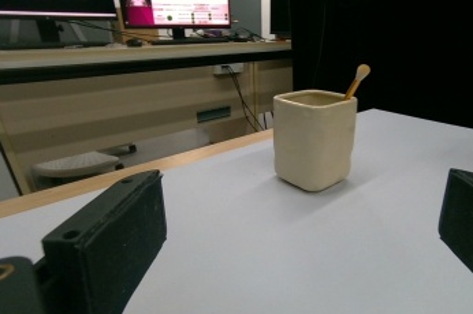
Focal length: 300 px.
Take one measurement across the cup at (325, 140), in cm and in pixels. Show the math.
Physical size: about 9.6 cm
Opposite edges: (274, 140), (353, 140)
Size in pixels = 353 - 274 = 79 px
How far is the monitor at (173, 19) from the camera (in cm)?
169.1
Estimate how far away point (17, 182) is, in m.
1.149
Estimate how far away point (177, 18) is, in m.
1.678
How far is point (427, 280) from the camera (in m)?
0.233
